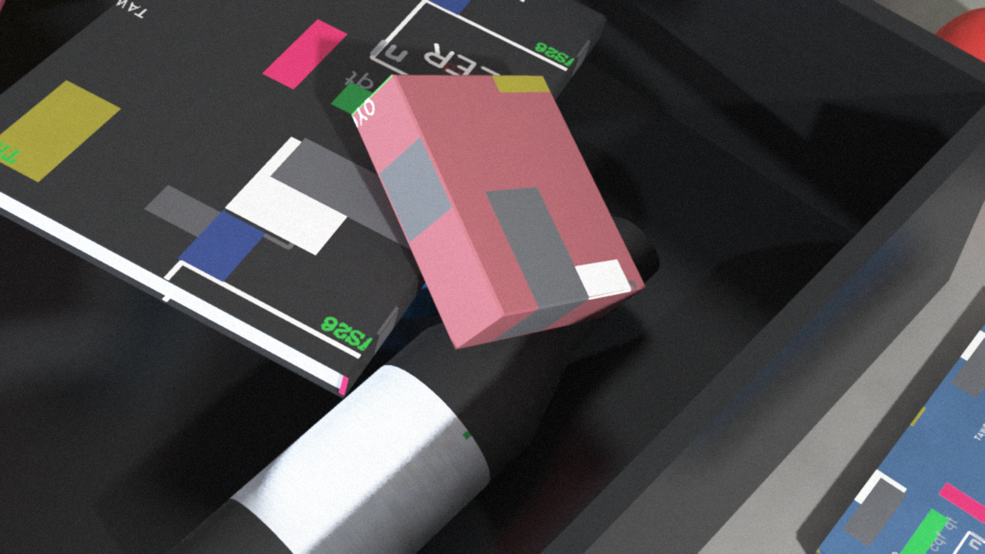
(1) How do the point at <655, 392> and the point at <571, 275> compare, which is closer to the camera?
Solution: the point at <571, 275>
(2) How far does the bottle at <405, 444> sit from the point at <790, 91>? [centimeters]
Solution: 22.7 centimeters
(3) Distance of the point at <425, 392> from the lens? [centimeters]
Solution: 46.5 centimeters
